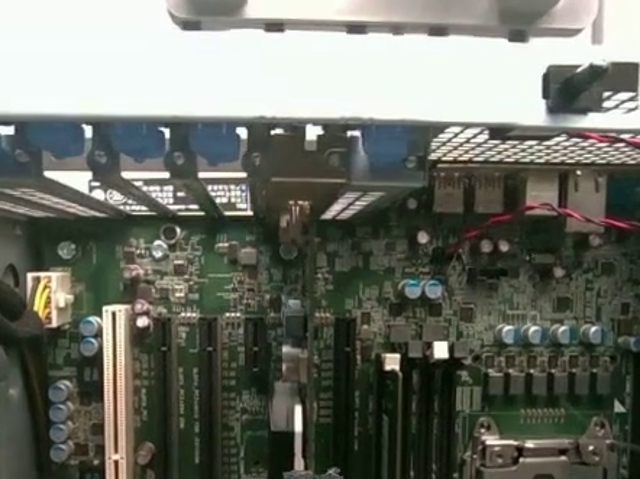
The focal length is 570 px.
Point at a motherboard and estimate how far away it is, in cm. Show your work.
Pixel: (430, 350)
Edges: (48, 372), (632, 381)
Apparent size = sqrt((632 - 48)^2 + (381 - 372)^2) = 584 px
Physical size ≈ 27.3 cm
Distance from the camera = focal length * physical size / apparent size = 570 * 27.3 / 584 = 26.6 cm
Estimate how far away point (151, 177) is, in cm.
15.6
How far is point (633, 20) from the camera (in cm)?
27.8
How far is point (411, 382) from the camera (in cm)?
25.9
